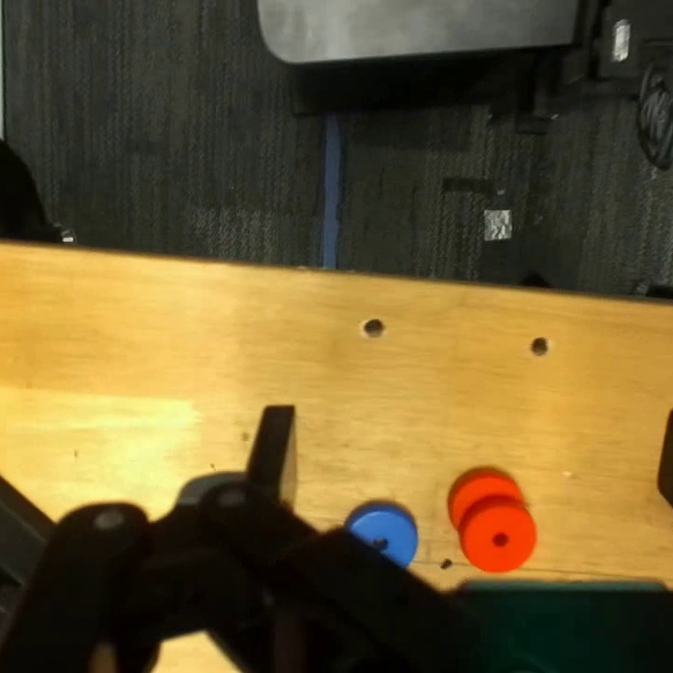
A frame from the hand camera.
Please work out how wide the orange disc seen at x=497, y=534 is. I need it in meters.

roughly 0.036 m

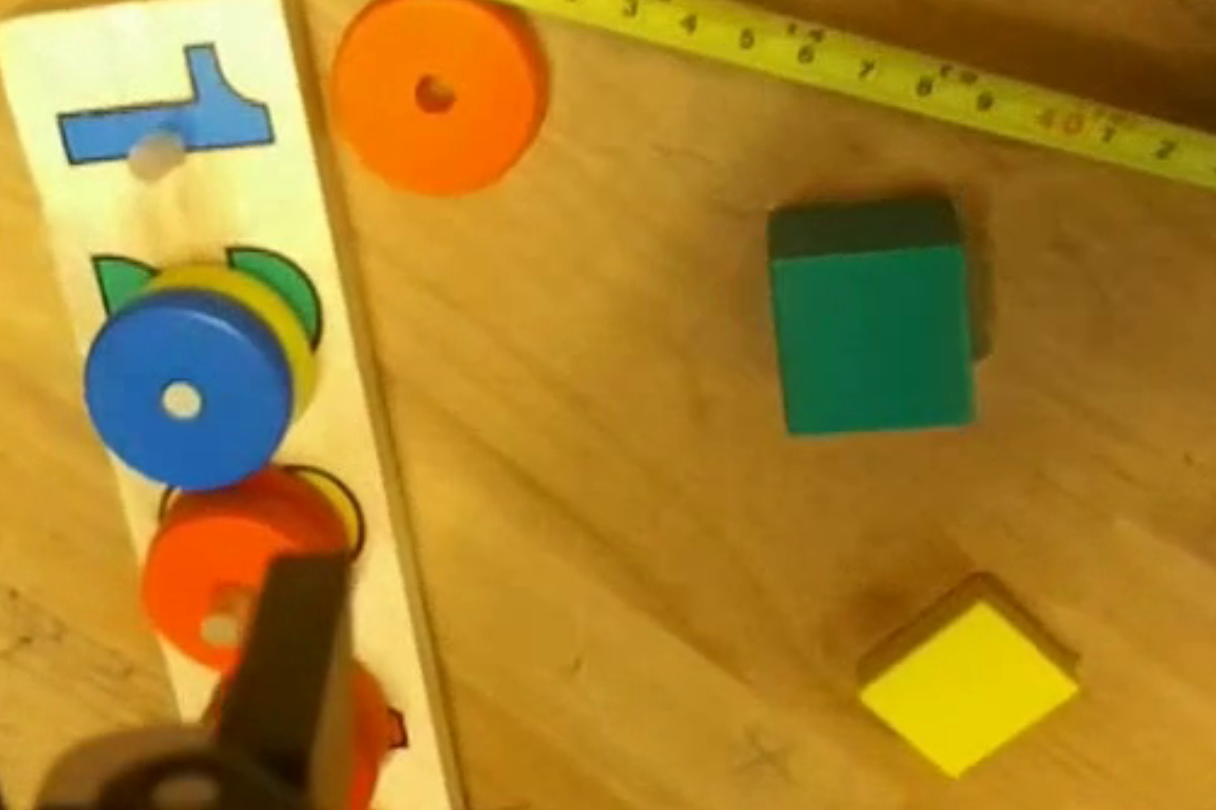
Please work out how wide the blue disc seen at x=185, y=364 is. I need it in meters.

roughly 0.037 m

